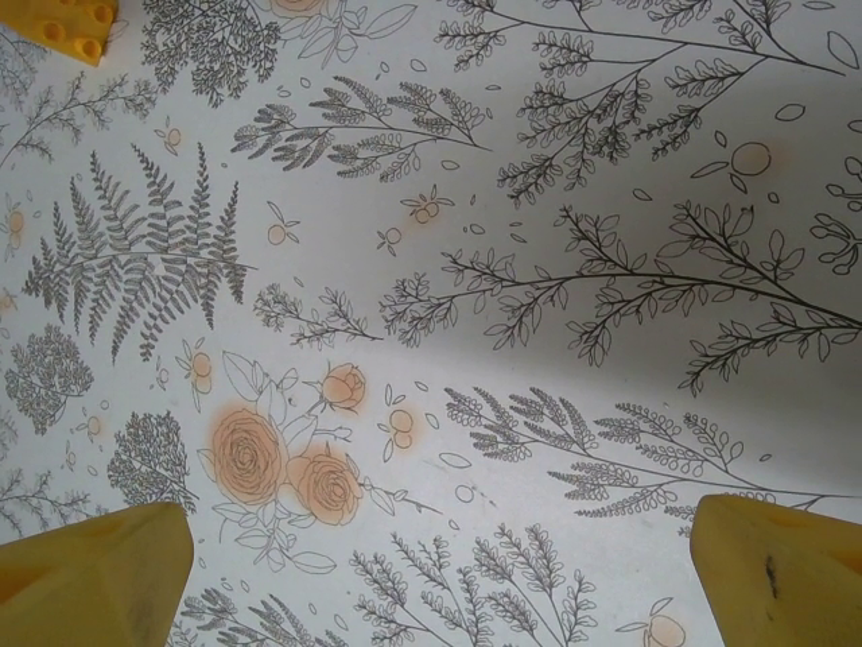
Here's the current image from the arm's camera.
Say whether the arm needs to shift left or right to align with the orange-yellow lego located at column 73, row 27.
left
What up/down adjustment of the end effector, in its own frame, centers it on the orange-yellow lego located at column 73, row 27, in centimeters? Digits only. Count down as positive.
-9.3
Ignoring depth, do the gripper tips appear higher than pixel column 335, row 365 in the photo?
no
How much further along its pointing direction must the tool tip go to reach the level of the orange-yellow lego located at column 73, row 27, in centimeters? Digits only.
20.0
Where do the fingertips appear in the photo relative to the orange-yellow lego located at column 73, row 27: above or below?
below
